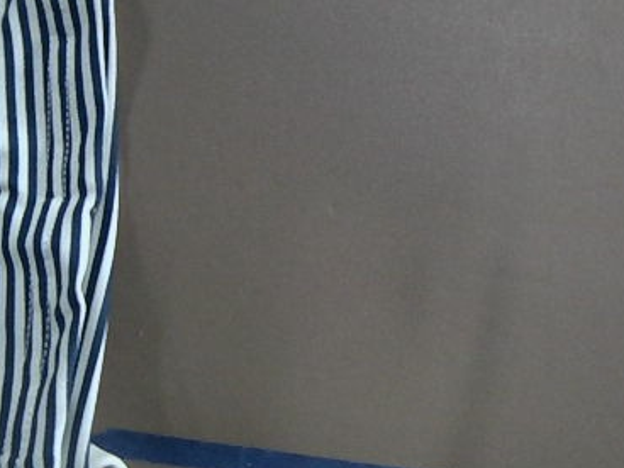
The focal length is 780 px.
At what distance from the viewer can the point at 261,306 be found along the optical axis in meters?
0.27

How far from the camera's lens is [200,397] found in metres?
0.26

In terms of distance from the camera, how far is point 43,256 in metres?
0.26

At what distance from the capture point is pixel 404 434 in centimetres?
26.1

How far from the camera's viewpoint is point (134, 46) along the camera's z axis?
0.28 meters

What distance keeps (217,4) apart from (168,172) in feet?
0.20

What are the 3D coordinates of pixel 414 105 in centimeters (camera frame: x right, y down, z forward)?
(3.6, -4.5, 27.6)

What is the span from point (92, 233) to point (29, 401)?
5.7 cm

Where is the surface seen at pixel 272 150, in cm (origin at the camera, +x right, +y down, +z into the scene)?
(-1.4, -2.9, 27.4)

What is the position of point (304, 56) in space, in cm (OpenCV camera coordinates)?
(-0.3, -6.2, 27.8)

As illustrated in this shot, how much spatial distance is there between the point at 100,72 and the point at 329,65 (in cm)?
7.8

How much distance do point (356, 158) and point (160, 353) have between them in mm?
95

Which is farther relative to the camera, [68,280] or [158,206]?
[158,206]

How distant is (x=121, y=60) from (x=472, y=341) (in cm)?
15.6

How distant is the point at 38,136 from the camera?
0.872 feet

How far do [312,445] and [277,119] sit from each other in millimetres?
112

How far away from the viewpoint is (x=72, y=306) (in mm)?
247

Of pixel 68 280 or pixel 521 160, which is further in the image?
pixel 521 160

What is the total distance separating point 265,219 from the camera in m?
0.27

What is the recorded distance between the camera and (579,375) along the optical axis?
0.27 metres
